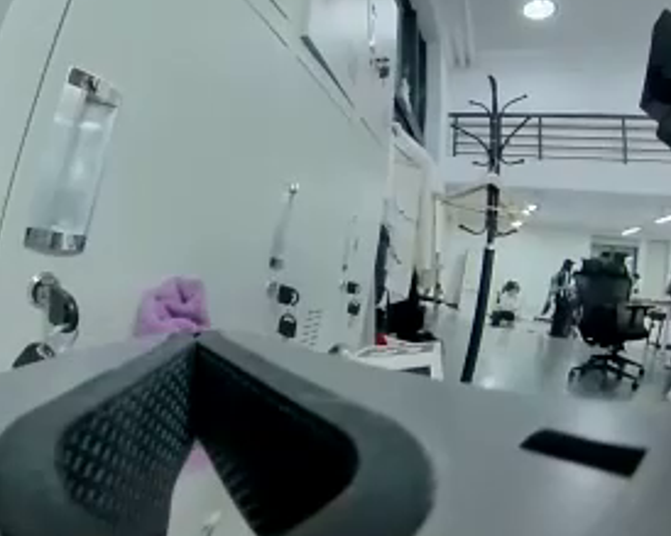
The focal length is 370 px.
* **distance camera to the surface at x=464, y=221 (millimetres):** 1931
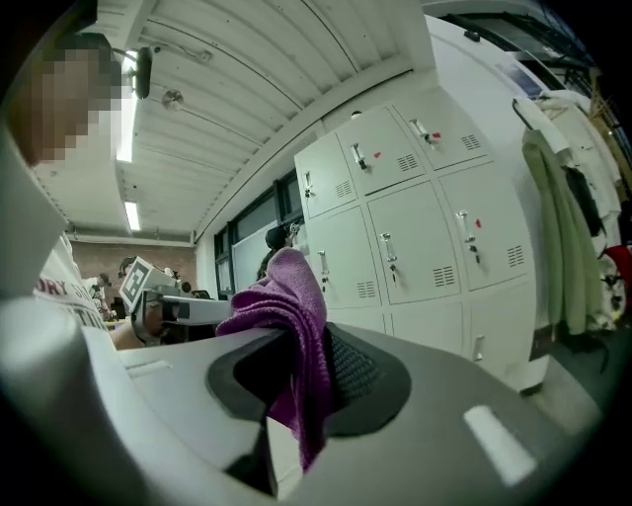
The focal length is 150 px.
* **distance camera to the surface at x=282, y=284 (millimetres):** 108
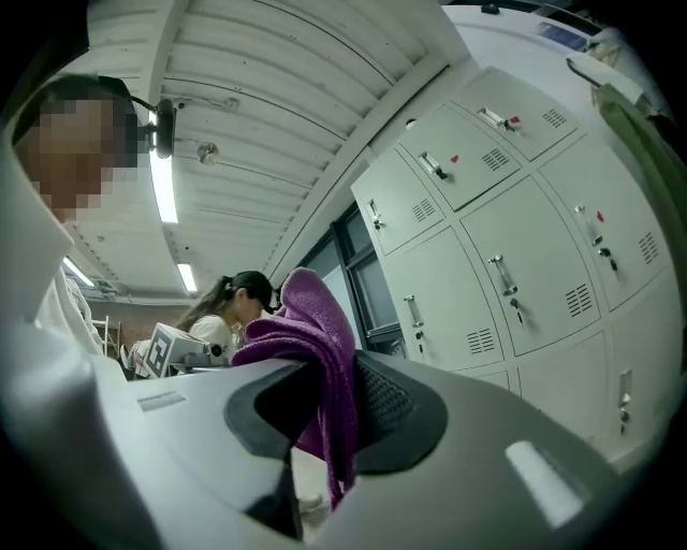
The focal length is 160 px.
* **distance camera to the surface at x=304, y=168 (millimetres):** 1696
